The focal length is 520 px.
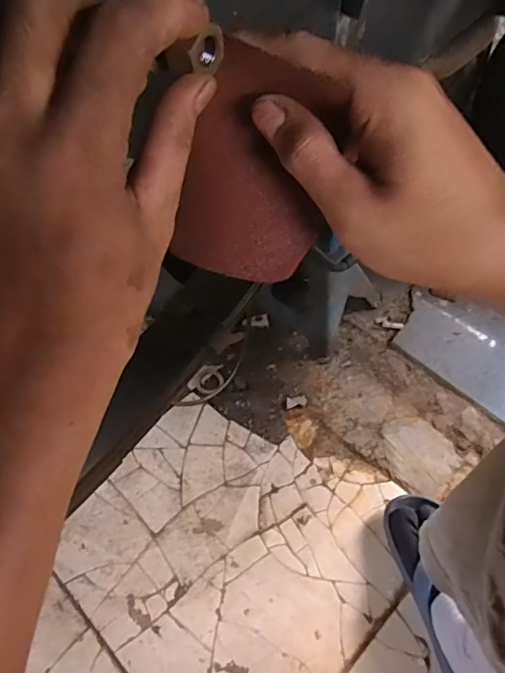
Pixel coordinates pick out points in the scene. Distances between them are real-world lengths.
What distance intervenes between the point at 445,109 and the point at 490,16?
66.8 centimetres

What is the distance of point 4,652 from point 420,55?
2.129 feet

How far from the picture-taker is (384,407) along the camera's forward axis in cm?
81.4

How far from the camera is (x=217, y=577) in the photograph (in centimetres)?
65.8

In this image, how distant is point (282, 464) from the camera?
756 millimetres

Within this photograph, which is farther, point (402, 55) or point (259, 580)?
point (259, 580)

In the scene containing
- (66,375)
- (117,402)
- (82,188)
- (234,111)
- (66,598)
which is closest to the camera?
(82,188)

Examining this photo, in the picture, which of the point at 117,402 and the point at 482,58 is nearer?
the point at 117,402

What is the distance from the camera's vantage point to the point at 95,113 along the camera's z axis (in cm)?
14.4

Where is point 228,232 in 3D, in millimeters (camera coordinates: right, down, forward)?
(-11, -47, 237)

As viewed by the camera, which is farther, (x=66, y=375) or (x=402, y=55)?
(x=402, y=55)

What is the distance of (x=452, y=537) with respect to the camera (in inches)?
18.56

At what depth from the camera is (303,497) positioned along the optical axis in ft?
2.378

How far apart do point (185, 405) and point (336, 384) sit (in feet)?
0.789

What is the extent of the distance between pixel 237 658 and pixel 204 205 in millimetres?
570

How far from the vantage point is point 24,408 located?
0.540ft

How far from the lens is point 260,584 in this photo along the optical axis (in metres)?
0.653

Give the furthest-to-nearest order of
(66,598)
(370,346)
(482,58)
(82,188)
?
(482,58) → (370,346) → (66,598) → (82,188)

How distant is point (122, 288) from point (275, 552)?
0.591 metres

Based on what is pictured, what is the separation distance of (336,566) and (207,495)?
192 mm

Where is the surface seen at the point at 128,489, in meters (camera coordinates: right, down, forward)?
(-0.172, 0.211, 0.720)

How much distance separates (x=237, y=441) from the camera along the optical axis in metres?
0.772

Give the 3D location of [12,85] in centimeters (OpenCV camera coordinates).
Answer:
(-6.7, -7.0, 14.6)
